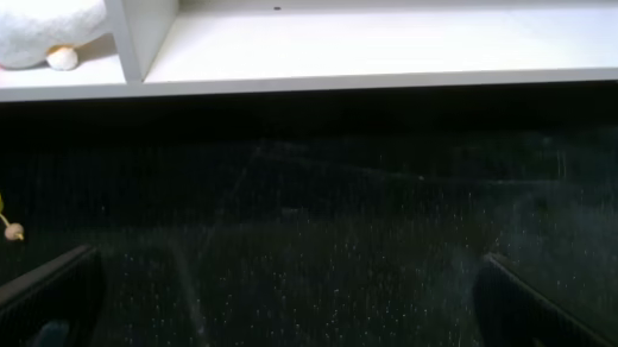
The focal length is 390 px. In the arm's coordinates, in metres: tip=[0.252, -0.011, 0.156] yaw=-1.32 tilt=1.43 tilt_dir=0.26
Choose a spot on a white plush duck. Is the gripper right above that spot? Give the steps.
White plush duck: at (31, 19)
Going straight down, the gripper lands: below the picture
Error right in the picture ≈ -0.197 m
Error up in the picture ≈ 0.215 m
Picture right, in the arm's axes = (cos(yaw), sin(yaw)) = (cos(-1.32), sin(-1.32)) = (0.248, -0.969)
Picture up, in the arm's axes = (-sin(yaw), cos(yaw)) = (0.969, 0.248)
Move = error right * picture right + error up * picture up = -0.197 * (0.248, -0.969) + 0.215 * (0.969, 0.248) = (0.159, 0.244) m
Goal = tip + move = (0.252, -0.011) + (0.159, 0.244) = (0.411, 0.233) m
Distance to move = sqrt(0.159^2 + 0.244^2) = 0.291 m
Lined up (within 0.02 m)? 0.291 >= 0.02, so no
